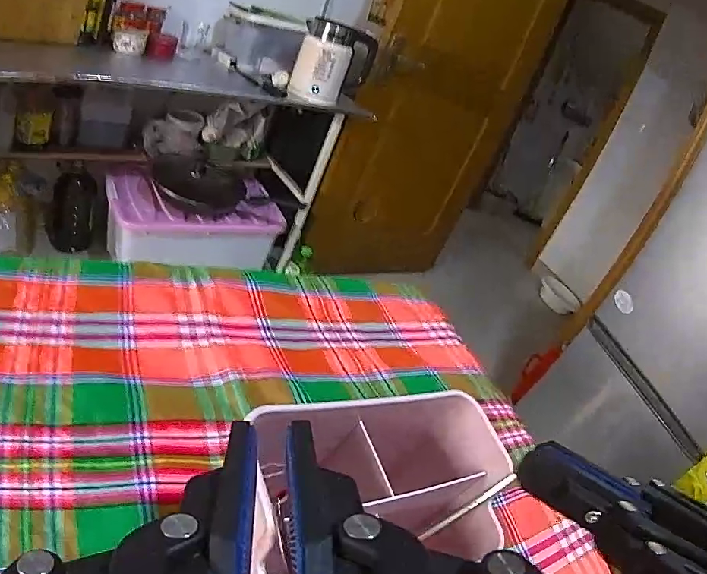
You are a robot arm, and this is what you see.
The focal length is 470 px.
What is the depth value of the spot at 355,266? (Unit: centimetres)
198.9
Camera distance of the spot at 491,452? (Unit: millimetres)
256
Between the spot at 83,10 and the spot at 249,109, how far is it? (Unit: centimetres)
63.6
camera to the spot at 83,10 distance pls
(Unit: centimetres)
99.5
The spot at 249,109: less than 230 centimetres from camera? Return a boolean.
true
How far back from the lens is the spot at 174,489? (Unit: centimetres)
27.3
